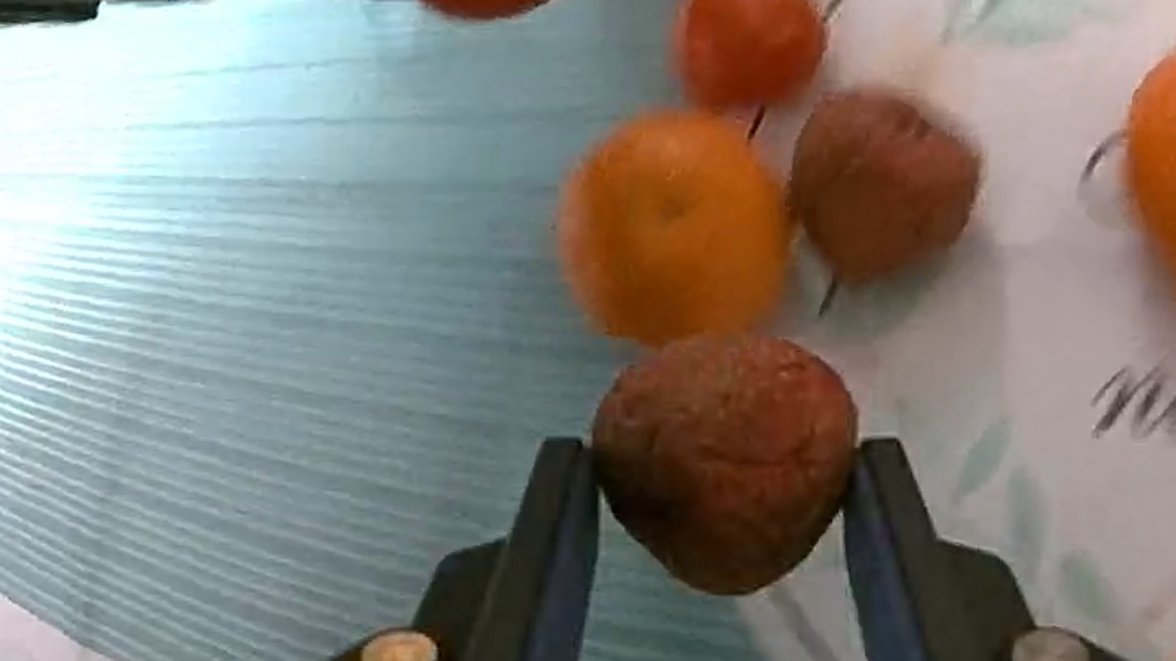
Making a collage where they overlap and the real depth order is kept, which of the small tomato at pixel 750,28 or the brown rough-skinned fruit at pixel 724,477 goes behind? the small tomato
Would the brown rough-skinned fruit at pixel 724,477 take up less of the picture if it were relocated to the small tomato at pixel 750,28's position? yes
